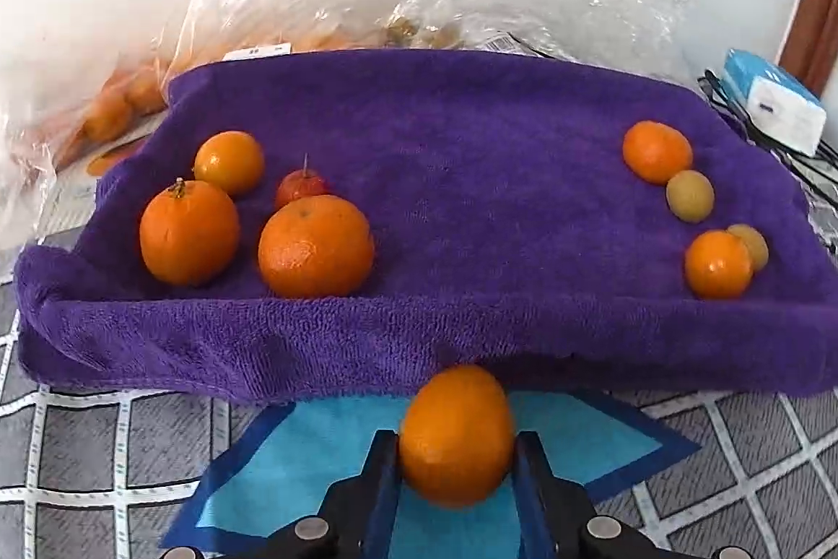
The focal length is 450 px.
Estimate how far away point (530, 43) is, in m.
0.26
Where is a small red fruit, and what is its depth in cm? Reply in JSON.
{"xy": [302, 185], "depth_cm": 16.7}
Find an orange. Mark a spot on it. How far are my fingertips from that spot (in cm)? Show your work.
Where the fingertips would meet: at (455, 447), depth ≈ 13.1 cm
Orange: at (457, 444), depth ≈ 10.7 cm
Ahead = object depth - fingertip depth = 10.7 - 13.1 = -2.4 cm
Right of the fingertips ≈ 0.1 cm
Down from the fingertips ≈ -0.7 cm
Straight-line distance = √(ahead² + right² + down²) = √((-2.4)² + 0.1² + (-0.7)²) = 2.5 cm
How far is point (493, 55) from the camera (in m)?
0.24
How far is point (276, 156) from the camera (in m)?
0.21
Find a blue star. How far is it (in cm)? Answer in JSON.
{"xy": [463, 552], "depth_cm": 11.4}
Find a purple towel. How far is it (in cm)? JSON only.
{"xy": [463, 177], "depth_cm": 20.5}
